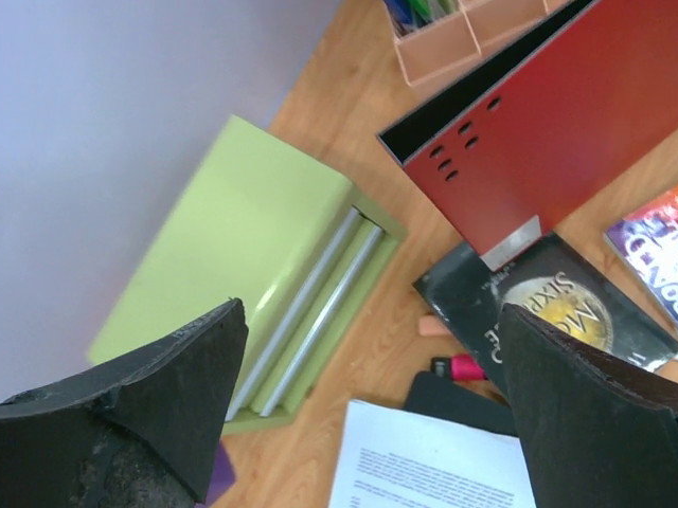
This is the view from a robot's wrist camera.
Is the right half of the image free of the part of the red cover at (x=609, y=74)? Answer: no
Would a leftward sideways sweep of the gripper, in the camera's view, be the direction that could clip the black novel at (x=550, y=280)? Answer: no
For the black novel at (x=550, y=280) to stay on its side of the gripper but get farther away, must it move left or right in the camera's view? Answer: right
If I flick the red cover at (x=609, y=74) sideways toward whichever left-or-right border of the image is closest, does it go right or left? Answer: right
